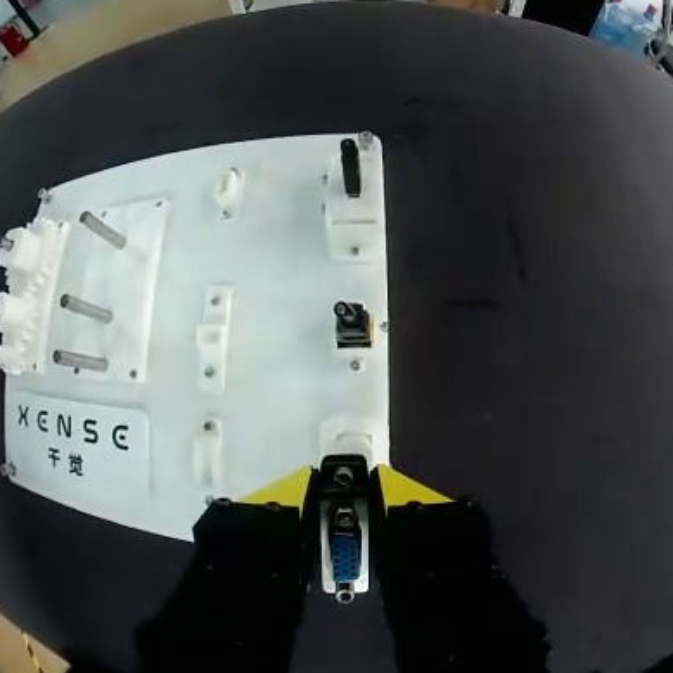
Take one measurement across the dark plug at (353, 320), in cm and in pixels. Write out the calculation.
Real size ≈ 2.1 cm
Edge pixels: (353, 303), (353, 348)
Size in pixels = 348 - 303 = 45 px
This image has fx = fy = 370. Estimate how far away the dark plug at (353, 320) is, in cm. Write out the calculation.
Depth = focal length * real size / size in pixels = 370 * 2.1 / 45 = 17.3 cm
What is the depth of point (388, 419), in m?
0.185
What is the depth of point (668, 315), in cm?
19.8
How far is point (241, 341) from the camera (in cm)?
19.2
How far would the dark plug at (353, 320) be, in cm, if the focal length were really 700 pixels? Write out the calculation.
Depth = focal length * real size / size in pixels = 700 * 2.1 / 45 = 32.7 cm
